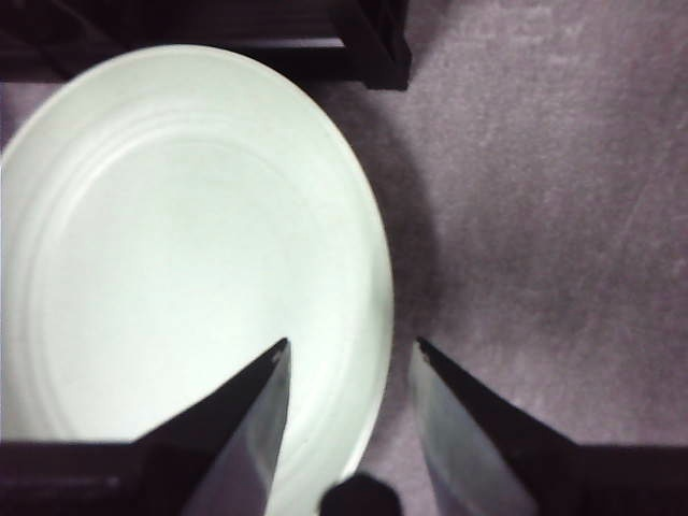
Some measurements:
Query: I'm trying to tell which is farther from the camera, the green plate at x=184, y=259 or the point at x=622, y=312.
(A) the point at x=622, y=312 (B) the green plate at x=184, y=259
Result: (B)
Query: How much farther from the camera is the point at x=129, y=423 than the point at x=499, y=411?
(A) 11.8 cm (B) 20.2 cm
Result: (A)
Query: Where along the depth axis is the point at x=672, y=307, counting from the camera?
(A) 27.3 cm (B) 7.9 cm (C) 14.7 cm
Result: (C)
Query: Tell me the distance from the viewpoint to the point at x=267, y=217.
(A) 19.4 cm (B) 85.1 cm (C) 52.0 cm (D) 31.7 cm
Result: (A)
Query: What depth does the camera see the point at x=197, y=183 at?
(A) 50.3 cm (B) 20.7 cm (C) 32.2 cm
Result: (B)
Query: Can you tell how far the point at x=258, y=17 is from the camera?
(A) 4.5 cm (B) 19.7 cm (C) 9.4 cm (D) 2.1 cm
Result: (B)
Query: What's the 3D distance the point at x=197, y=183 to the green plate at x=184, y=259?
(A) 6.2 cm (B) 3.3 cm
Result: (B)
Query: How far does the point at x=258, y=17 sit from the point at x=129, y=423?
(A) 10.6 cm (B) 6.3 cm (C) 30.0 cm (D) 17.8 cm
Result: (D)
